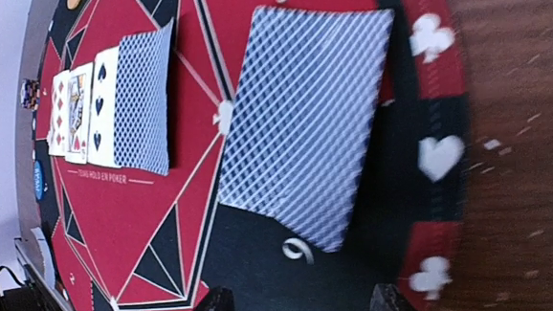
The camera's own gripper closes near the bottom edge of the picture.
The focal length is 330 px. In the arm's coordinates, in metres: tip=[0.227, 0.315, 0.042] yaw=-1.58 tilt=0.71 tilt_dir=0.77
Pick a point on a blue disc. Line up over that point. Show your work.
Blue disc: at (38, 177)
Spot straight below the gripper: (339, 273)
Gap right in the picture ≈ -0.389 m
Gap up in the picture ≈ 0.014 m
Picture right, in the arm's axes = (cos(yaw), sin(yaw)) = (cos(-1.58), sin(-1.58)) = (-0.009, -1.000)
Picture up, in the arm's axes = (-sin(yaw), cos(yaw)) = (1.000, -0.009)
Move = gap right × picture right + gap up × picture up = -0.389 × (-0.009, -1.000) + 0.014 × (1.000, -0.009) = (0.018, 0.389) m
Goal = tip + move = (0.227, 0.315) + (0.018, 0.389) = (0.245, 0.704) m
Distance to move = √(0.018² + 0.389²) = 0.389 m
Lined up before moving (within 0.02 m)? 0.389 ≥ 0.02, so no
